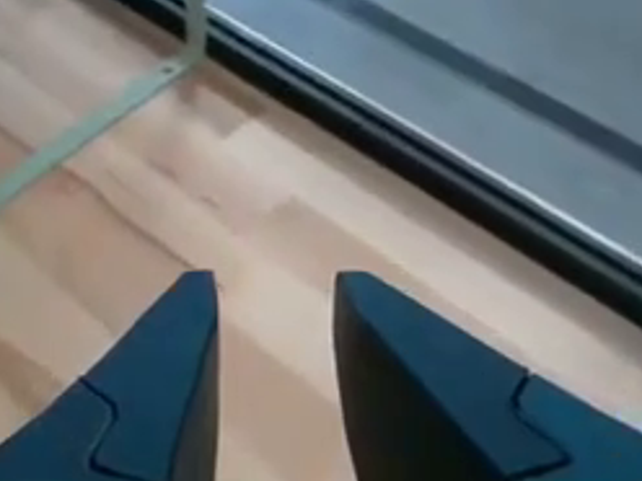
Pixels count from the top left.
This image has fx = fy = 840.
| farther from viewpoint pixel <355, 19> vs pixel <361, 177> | Pixel <355, 19> |
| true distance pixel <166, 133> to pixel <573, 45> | 165 cm |
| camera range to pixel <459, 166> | 49 cm |
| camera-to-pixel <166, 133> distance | 49 cm |
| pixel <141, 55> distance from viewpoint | 53 cm |
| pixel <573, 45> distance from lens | 196 cm |
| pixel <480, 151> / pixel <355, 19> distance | 45 cm |
